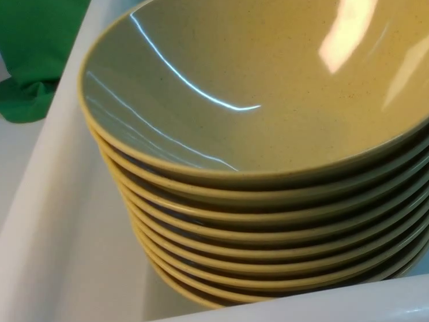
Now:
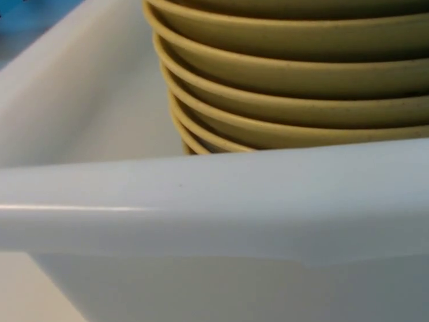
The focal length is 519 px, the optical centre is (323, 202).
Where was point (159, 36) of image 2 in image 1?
[126, 191]
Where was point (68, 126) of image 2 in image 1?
[61, 258]
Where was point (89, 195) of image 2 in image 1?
out of view
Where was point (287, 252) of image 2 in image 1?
out of view
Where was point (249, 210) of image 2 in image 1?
out of view
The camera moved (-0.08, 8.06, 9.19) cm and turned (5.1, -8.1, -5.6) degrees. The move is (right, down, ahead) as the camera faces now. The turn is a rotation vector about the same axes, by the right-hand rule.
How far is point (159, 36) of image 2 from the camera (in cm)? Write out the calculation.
Same point in image 1: (126, 191)
Lens distortion: small
Corrected for the turn = (126, 191) rotated by (-5.1, 8.1, 5.6) degrees = (206, 222)
Disparity in y = 222 - 36 = 186 px
Pixels from centre = 222 - 202 = 20 px
Depth = (focal length * move down - pixels from centre * move ahead) / disparity = (519 * 8.06 - 20 * 9.19) / 186 = (4183.14 - 183.8) / 186 = 3999.34 / 186 = 21.5 cm
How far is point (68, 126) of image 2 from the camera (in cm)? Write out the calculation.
Same point in image 1: (61, 258)
Lens distortion: small
Corrected for the turn = (61, 258) rotated by (-5.1, 8.1, 5.6) degrees = (139, 279)
Disparity in y = 279 - 126 = 153 px
Pixels from centre = 279 - 202 = 77 px
Depth = (focal length * move down - pixels from centre * move ahead) / disparity = (519 * 8.06 - 77 * 9.19) / 153 = (4183.14 - 707.63) / 153 = 3475.51 / 153 = 22.7 cm
